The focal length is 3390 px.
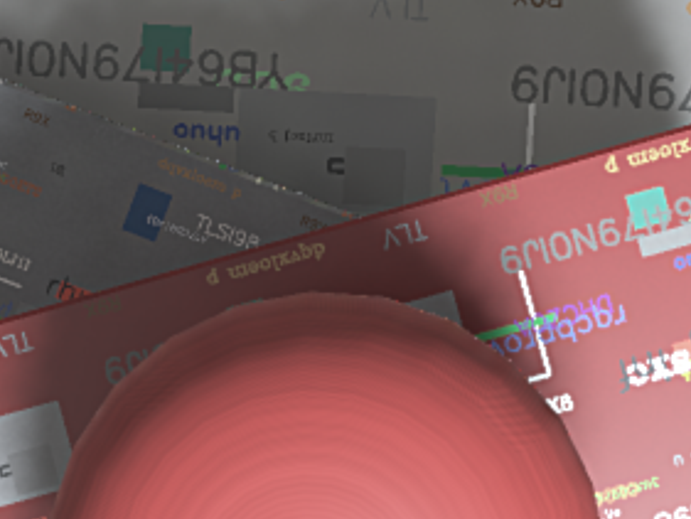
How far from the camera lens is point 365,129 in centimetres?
60.4

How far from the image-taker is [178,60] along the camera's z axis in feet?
1.987

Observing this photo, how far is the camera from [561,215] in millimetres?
495

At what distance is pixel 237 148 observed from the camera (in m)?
0.605

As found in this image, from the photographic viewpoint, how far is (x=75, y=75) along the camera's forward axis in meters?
0.607

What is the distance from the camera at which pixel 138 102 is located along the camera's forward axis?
0.606 meters
